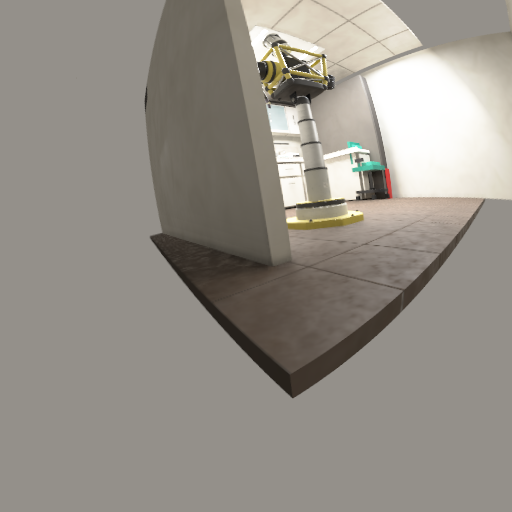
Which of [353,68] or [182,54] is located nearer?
[182,54]

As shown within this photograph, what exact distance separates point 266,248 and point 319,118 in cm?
458.3

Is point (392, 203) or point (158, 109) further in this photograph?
point (392, 203)

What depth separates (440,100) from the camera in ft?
6.878

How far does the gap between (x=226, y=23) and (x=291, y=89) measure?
2.788 ft

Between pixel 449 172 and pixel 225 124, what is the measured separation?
3.802m

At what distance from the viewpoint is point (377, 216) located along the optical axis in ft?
4.730

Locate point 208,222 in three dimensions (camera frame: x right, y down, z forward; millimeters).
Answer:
(-253, -179, 1165)

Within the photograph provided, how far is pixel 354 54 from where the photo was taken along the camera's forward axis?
8.069 ft

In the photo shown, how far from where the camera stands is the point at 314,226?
1.290 m

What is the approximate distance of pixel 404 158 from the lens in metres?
3.144

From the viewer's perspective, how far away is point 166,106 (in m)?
1.533

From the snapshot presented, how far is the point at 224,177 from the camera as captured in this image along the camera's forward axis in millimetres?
843

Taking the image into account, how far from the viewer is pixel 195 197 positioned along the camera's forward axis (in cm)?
127.8

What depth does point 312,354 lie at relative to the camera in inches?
10.82

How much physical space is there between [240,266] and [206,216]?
0.519 m

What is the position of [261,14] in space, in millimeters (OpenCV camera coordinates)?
(68, -2977, 1589)

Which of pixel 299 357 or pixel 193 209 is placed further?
pixel 193 209

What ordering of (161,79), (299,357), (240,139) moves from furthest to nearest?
(161,79) → (240,139) → (299,357)

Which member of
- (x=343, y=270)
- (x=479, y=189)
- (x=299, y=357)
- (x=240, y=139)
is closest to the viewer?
(x=299, y=357)

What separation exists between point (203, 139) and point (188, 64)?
547 mm

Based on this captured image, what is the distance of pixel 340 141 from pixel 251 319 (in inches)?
175.38

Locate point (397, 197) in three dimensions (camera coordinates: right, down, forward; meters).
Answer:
(2.669, -1.103, 3.535)
